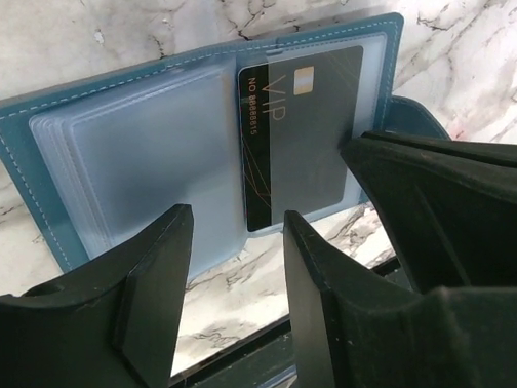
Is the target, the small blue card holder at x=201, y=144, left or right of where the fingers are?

Left

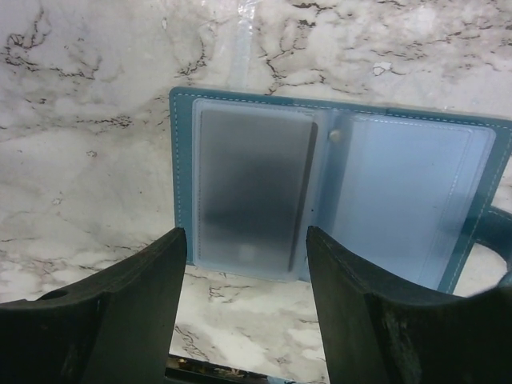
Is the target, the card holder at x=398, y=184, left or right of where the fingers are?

Right

